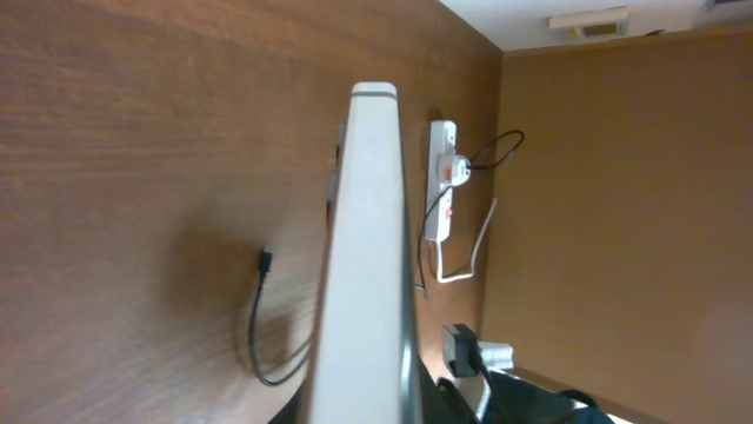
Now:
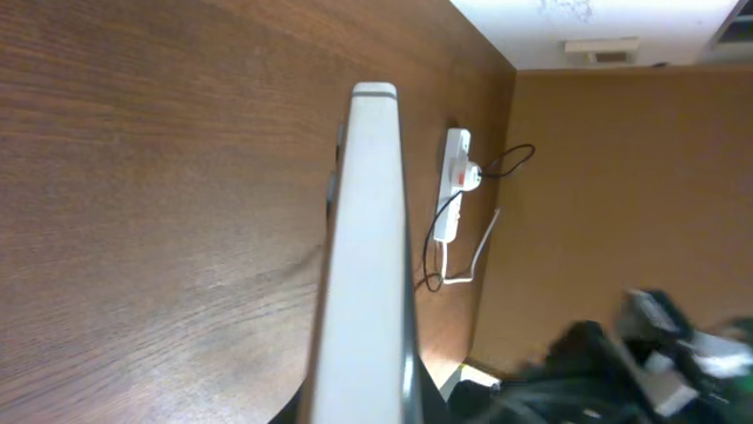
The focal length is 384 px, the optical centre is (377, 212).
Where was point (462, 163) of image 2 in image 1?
[449, 157]
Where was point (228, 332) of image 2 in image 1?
[193, 371]
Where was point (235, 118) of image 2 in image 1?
[173, 140]
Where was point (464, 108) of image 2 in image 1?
[446, 98]
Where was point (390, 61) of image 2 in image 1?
[355, 58]
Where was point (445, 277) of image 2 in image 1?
[441, 276]
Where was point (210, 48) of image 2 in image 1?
[130, 66]
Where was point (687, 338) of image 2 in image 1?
moved
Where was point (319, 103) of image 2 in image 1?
[274, 111]
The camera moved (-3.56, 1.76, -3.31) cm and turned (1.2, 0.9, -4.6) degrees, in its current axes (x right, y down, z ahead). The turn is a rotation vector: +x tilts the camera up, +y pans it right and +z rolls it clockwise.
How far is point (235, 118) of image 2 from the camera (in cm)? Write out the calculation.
In image 1: (173, 140)
Lens distortion: small
Corrected for the turn = (173, 140) rotated by (-1.2, -0.9, 4.6) degrees = (172, 131)
Parallax in x = 172 - 235 = -63 px
Pixels from centre = 172 - 377 = -205 px
Depth = (focal length × move right - pixels from centre × move ahead) / parallax = (384 × (-3.56) - (-205) × (-3.31)) / (-63) = (-1367.04 - 678.55) / (-63) = -2045.59 / (-63) = 32.5 cm
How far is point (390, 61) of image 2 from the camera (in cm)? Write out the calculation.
In image 1: (355, 58)
Lens distortion: small
Corrected for the turn = (355, 58) rotated by (-1.2, -0.9, 4.6) degrees = (361, 66)
Parallax in x = 361 - 390 = -29 px
Pixels from centre = 361 - 377 = -16 px
Depth = (focal length × move right - pixels from centre × move ahead) / parallax = (384 × (-3.56) - (-16) × (-3.31)) / (-29) = (-1367.04 - 52.96) / (-29) = -1420 / (-29) = 49.0 cm
